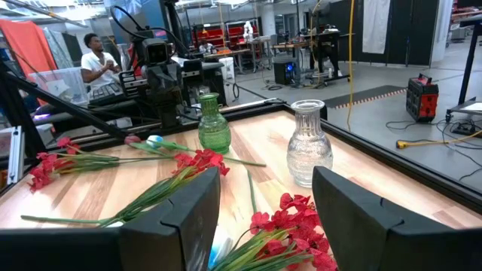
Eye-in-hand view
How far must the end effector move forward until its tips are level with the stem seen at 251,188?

26.3 cm along the approach axis.

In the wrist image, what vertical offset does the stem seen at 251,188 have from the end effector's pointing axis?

Approximately 17.6 cm down.

